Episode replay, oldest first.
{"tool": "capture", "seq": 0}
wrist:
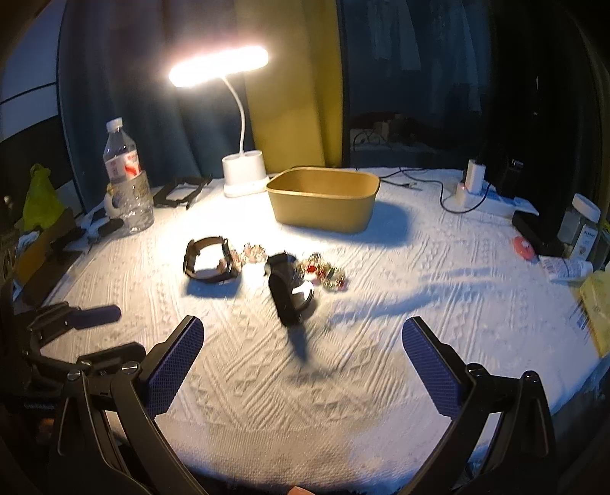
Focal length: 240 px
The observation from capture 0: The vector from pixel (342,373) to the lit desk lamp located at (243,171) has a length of 441 millimeters.
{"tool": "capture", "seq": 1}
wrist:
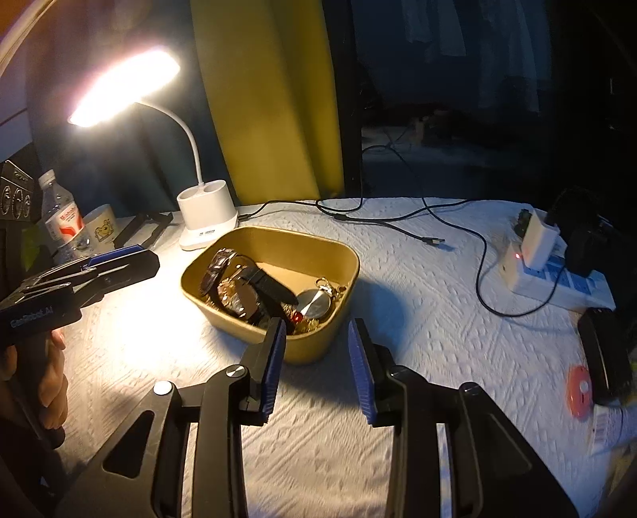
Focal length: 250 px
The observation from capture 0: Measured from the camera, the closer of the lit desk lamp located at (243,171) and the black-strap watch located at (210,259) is the black-strap watch.
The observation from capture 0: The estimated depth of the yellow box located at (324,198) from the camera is 286 millimeters.
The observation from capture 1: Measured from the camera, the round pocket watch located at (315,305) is 226 millimeters away.
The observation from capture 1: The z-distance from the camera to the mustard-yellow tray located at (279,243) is 270 millimeters.
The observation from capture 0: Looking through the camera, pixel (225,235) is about 339 millimeters away.
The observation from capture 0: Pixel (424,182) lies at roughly 461 millimeters from the camera.
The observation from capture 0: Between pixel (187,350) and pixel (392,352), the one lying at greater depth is pixel (392,352).
